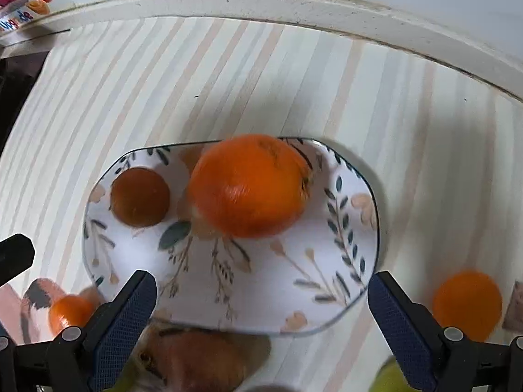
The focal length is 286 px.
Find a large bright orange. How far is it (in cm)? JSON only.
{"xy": [249, 185], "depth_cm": 17.7}
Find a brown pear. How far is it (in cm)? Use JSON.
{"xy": [203, 362], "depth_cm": 17.8}
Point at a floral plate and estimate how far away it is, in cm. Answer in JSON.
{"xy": [332, 233], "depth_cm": 22.8}
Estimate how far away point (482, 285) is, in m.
0.161
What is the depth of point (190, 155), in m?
0.256
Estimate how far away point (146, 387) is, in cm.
23.3
